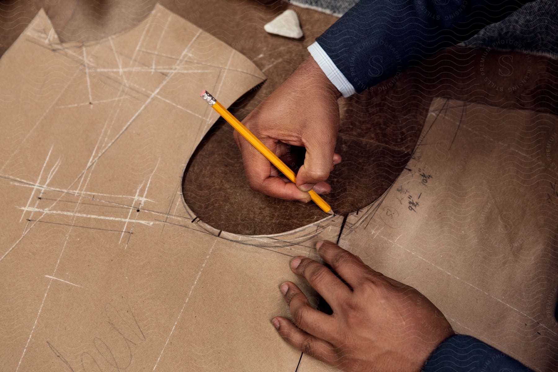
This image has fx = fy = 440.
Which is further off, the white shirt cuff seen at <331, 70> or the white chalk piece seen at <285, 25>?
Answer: the white chalk piece
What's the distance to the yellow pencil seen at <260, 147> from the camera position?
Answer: ~44.2cm
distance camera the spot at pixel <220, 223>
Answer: ~47.0cm
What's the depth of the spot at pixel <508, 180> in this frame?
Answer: ~47.2cm
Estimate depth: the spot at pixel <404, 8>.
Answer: ~44.2cm
